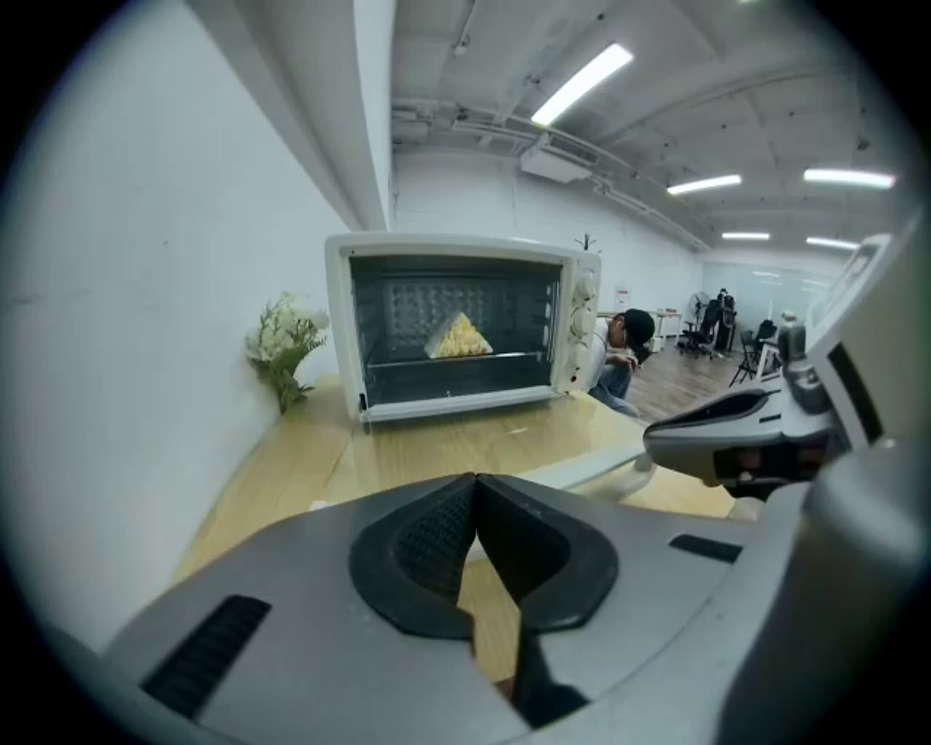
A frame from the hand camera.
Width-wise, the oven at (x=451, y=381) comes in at 25.3 centimeters.
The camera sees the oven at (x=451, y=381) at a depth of 37.4 centimeters.
